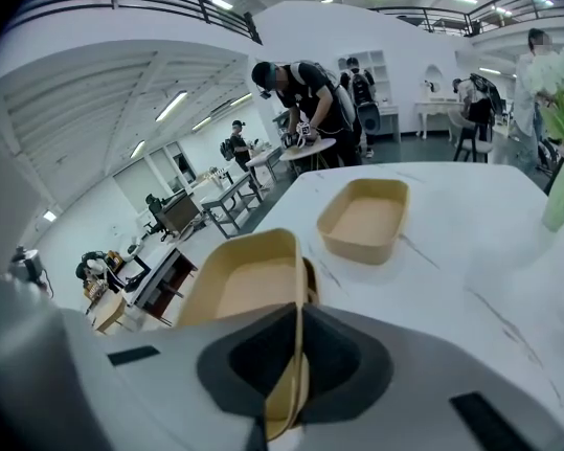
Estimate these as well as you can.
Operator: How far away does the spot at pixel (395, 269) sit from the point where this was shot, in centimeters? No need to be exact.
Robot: 17 centimeters
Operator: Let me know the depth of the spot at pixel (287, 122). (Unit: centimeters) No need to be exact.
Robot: 224 centimeters
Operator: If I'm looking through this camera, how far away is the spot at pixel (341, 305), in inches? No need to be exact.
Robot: 6 inches
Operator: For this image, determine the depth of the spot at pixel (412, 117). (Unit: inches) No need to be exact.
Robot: 85 inches
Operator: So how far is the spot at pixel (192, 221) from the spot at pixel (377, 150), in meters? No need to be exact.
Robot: 4.31 meters
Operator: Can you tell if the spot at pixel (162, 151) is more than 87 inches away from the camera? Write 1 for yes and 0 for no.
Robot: 1
